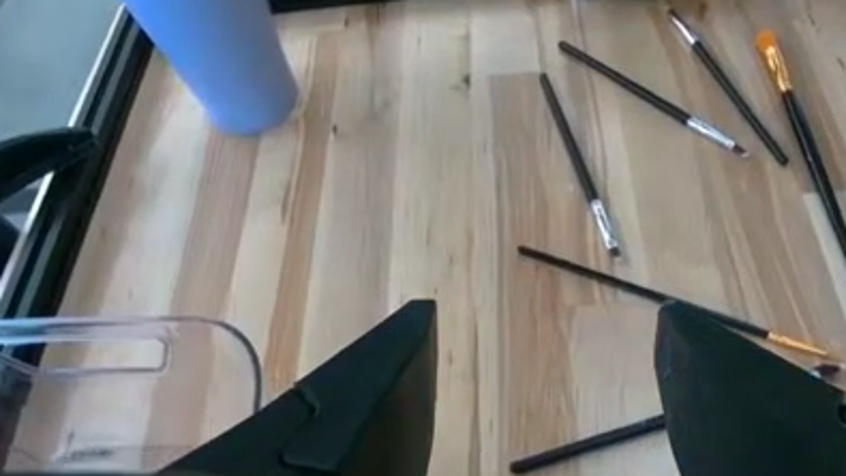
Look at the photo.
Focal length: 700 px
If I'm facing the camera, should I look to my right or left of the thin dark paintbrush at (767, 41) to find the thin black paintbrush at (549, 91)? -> right
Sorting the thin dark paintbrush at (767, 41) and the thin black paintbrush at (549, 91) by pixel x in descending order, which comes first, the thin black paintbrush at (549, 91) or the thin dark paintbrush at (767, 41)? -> the thin dark paintbrush
